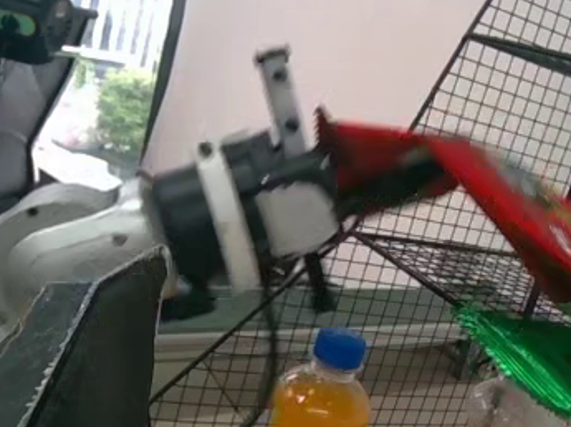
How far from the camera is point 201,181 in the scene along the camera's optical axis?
0.874 ft

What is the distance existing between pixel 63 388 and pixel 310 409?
12.52 inches

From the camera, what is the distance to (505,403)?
0.429 m

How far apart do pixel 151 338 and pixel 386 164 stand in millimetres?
185

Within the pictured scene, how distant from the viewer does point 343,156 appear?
0.886 ft

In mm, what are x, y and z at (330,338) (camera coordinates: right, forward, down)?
(25, 369, 70)

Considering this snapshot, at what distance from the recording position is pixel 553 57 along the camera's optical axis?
39.3cm

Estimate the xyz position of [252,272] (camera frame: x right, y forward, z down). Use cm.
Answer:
(-1.3, 27.1, 2.4)

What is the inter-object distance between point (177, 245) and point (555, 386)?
150mm

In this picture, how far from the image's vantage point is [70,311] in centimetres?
7.5

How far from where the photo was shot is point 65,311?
7.6cm

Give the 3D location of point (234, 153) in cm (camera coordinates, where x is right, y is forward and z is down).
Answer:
(-2.1, 26.9, -2.5)

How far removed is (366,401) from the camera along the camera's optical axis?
0.379 meters

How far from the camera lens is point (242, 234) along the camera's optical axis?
0.266m

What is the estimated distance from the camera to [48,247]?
25.3cm
